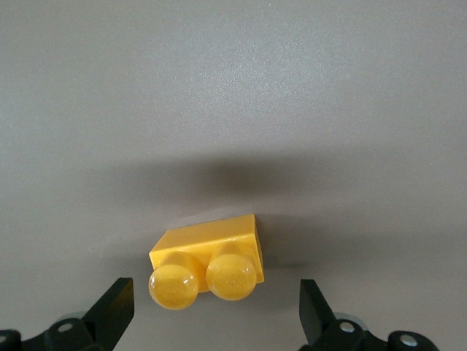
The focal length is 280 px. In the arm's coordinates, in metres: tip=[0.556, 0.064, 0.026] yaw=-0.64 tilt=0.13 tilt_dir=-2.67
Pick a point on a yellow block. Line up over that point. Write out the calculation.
Yellow block: pixel (208, 252)
Spot straight below the gripper: (218, 285)
Gap right in the image ≈ -0.007 m
Gap up in the image ≈ 0.017 m
Image right, in the arm's axes = (cos(yaw), sin(yaw)) = (cos(-0.64), sin(-0.64)) = (0.802, -0.597)
Image up, in the arm's axes = (-sin(yaw), cos(yaw)) = (0.597, 0.802)
Move = gap right × image right + gap up × image up = -0.007 × (0.802, -0.597) + 0.017 × (0.597, 0.802) = (0.005, 0.018) m
Goal = tip + move = (0.556, 0.064) + (0.005, 0.018) = (0.561, 0.082) m
Length of the move = √(0.005² + 0.018²) = 0.019 m
Lined up to begin with (within 0.02 m)? 0.019 < 0.02, so yes
